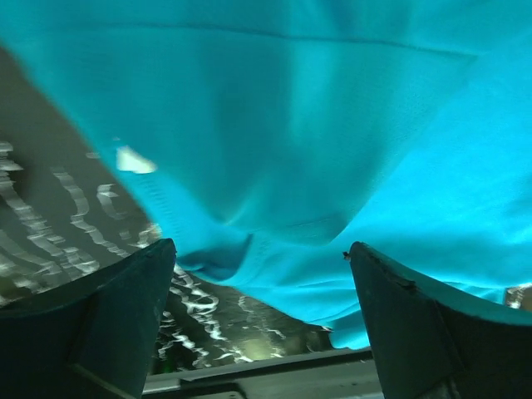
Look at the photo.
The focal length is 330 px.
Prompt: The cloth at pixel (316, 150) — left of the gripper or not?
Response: no

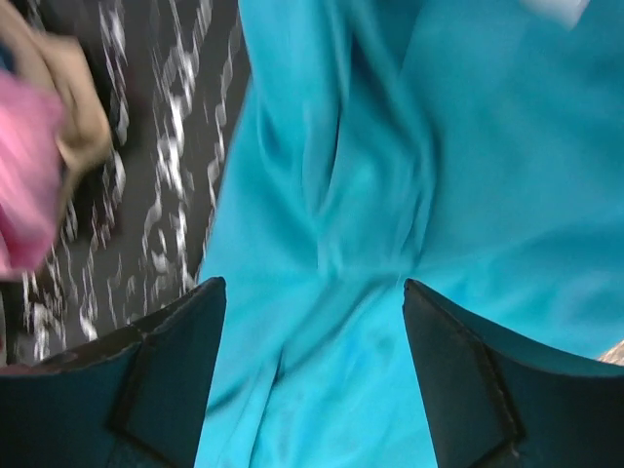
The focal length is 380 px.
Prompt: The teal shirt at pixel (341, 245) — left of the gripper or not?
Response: no

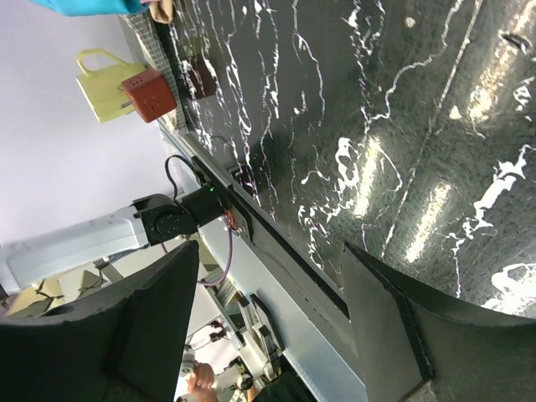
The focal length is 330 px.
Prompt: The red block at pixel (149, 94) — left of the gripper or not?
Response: yes

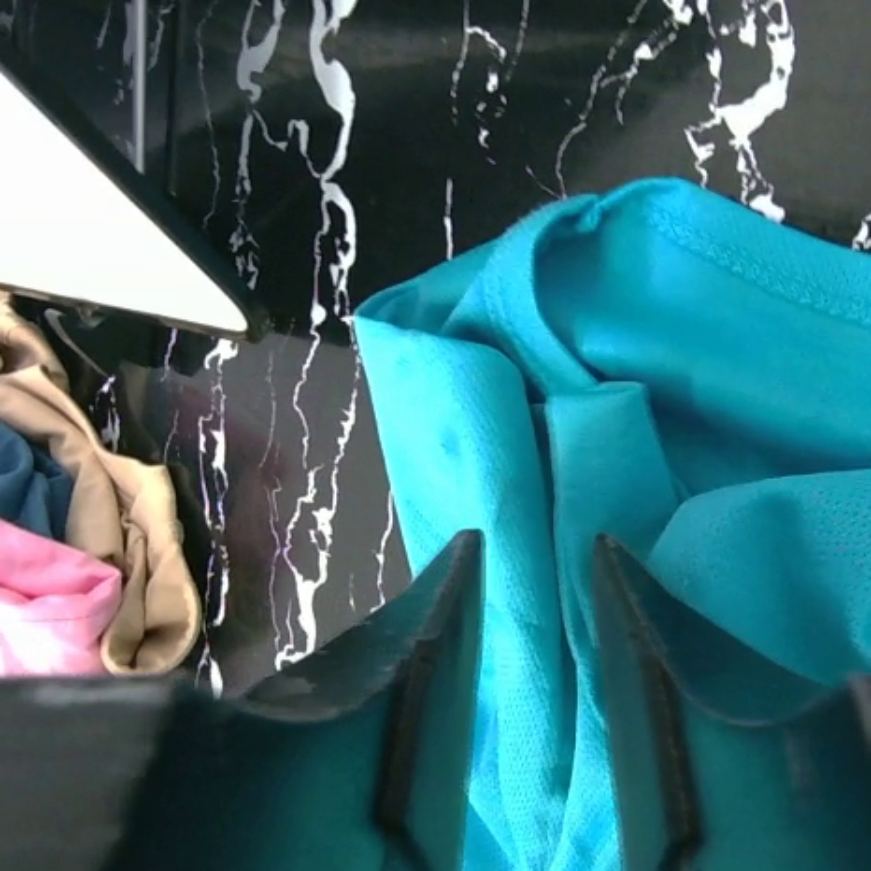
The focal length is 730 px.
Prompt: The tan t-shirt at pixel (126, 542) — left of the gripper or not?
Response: yes

